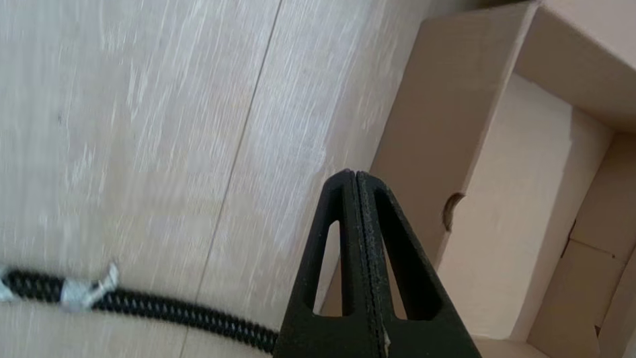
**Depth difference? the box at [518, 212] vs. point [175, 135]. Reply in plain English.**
The distance from the camera to the box at [518, 212] exceeds that to point [175, 135] by 7 inches.

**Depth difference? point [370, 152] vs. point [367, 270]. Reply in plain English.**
The distance from the camera to point [370, 152] exceeds that to point [367, 270] by 13 inches.

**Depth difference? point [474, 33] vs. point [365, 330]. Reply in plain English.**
The distance from the camera to point [474, 33] exceeds that to point [365, 330] by 10 inches.

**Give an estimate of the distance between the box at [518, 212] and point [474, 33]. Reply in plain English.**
A straight line from the box at [518, 212] to point [474, 33] would be 10 inches long.

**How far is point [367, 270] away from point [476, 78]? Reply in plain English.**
The segment joining point [367, 270] and point [476, 78] has a length of 11 inches.

